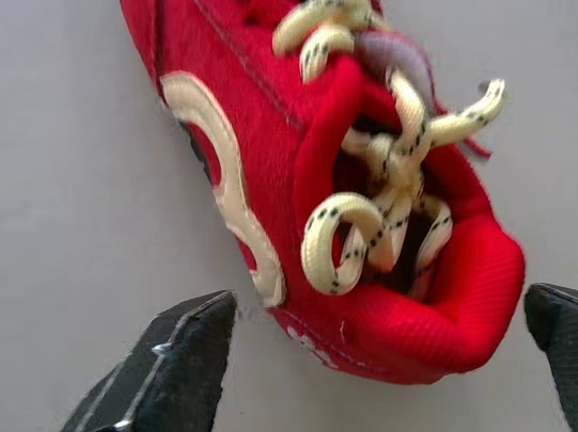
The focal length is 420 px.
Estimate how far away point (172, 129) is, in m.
0.120
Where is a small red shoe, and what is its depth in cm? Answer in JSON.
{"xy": [380, 256], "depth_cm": 8.9}
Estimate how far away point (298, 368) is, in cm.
12.1
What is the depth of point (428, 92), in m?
0.092
